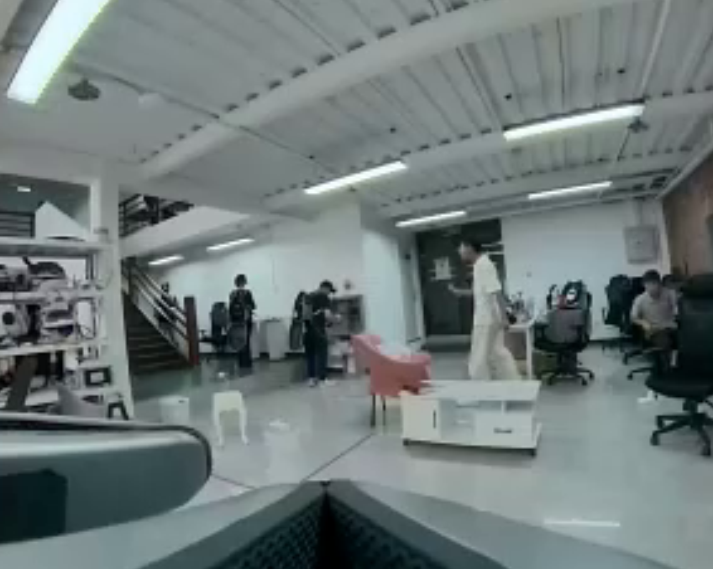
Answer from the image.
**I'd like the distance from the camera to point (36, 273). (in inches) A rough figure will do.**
99 inches

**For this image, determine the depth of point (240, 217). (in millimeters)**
5306 millimeters

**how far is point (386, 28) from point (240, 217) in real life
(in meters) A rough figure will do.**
3.61 meters

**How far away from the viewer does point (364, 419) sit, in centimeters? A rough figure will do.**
367 centimeters

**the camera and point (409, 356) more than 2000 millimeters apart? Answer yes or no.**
yes

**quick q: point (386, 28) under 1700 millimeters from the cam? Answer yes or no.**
no

